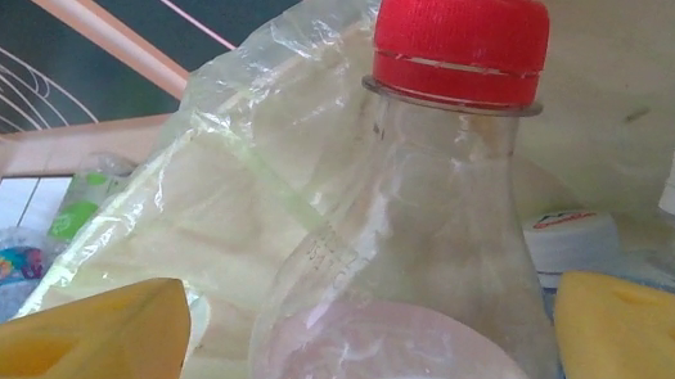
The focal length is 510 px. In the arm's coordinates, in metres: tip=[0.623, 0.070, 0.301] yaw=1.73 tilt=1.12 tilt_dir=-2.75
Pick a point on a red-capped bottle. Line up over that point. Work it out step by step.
Red-capped bottle: pixel (413, 215)
Going straight down, the gripper lands at: (372, 303)
Offset right in the picture ~ 0.009 m
Offset up in the picture ~ 0.017 m
Picture right, in the arm's axes = (cos(yaw), sin(yaw)) = (cos(1.73), sin(1.73)) = (-0.159, 0.987)
Picture up, in the arm's axes = (-sin(yaw), cos(yaw)) = (-0.987, -0.159)
Move = offset right * picture right + offset up * picture up = 0.009 * (-0.159, 0.987) + 0.017 * (-0.987, -0.159) = (-0.018, 0.006) m
New position = tip + move = (0.623, 0.070) + (-0.018, 0.006) = (0.605, 0.076) m
Length of the move = sqrt((-0.018)**2 + 0.006**2) = 0.019 m
Lined up to begin with (within 0.02 m)? 0.019 < 0.02, so yes
